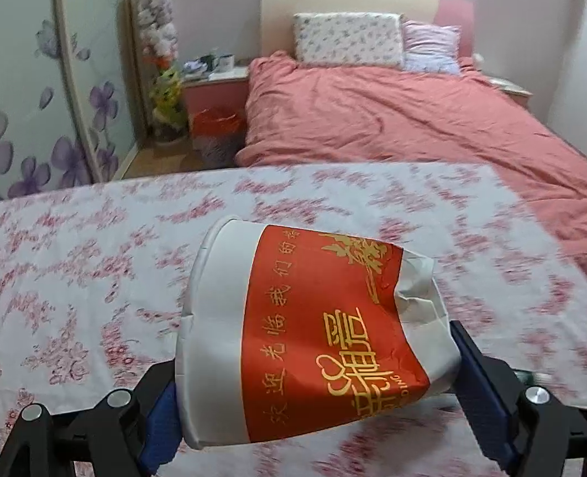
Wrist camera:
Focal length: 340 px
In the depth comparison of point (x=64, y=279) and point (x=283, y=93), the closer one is point (x=64, y=279).
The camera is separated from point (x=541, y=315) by 22 centimetres.
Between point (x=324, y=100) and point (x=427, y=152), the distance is 56 centimetres.
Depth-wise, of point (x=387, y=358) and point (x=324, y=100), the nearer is point (x=387, y=358).
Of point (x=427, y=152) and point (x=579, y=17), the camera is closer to point (x=427, y=152).
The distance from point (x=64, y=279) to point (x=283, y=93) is 136 centimetres.
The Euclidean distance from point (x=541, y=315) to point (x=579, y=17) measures 327 centimetres.
